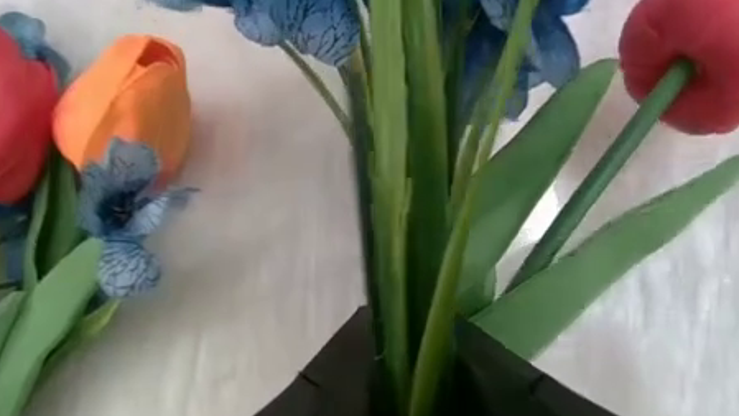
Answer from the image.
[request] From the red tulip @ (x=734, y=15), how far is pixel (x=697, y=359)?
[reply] Around 3.7 inches, point to point.
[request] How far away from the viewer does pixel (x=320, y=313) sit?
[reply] Somewhere near 6.4 inches.
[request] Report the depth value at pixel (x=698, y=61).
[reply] 4.5 inches.
